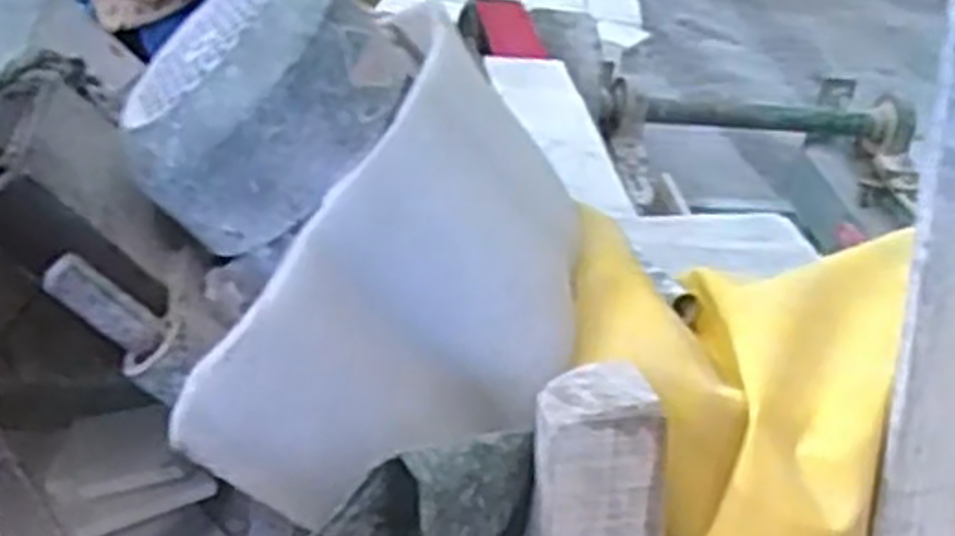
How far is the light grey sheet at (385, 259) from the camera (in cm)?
63.9
